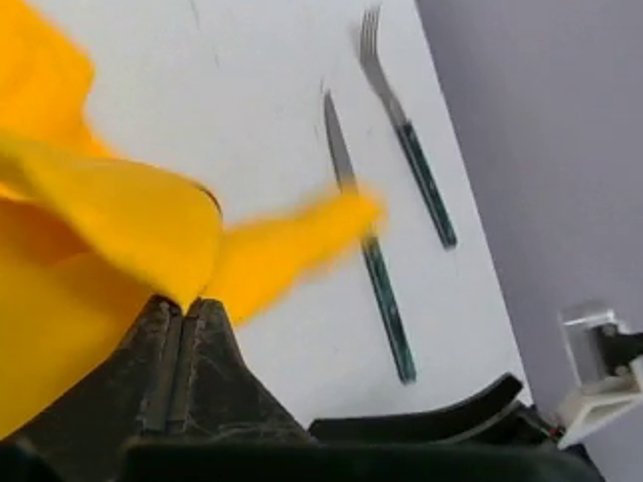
Taking depth into account, what's the distance between the surface at 510,367 and the surface at 178,359? (Unit: inches)
Answer:
Approx. 26.1 inches.
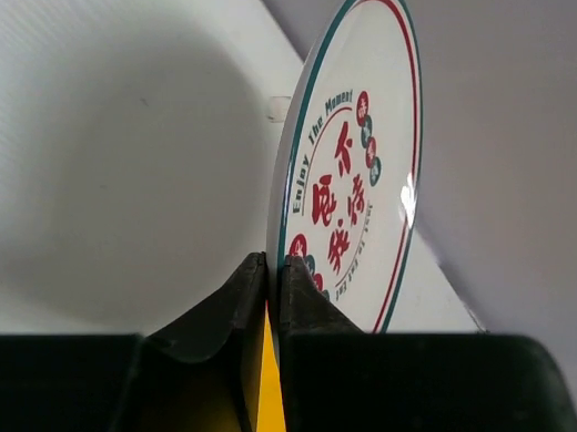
Taking depth into account, what's the distance between the surface at 378,113 and the surface at 324,122? (Unit: inches)
Answer:
Approx. 2.6 inches.
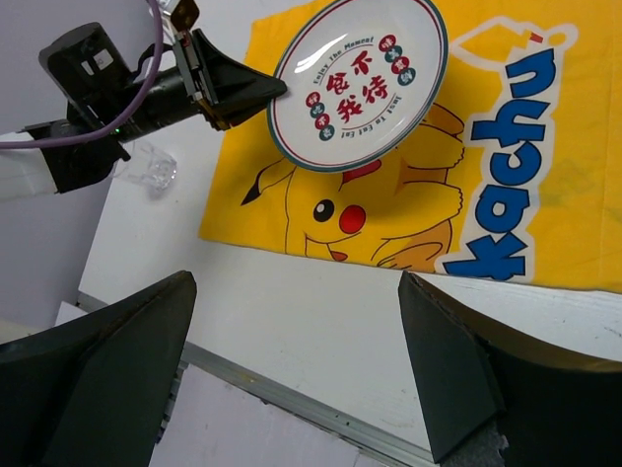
Taking depth into account, what's the distance between the surface at 77,437 and the surface at 142,301? (Unit: inches)
Answer:
Approx. 1.5 inches.
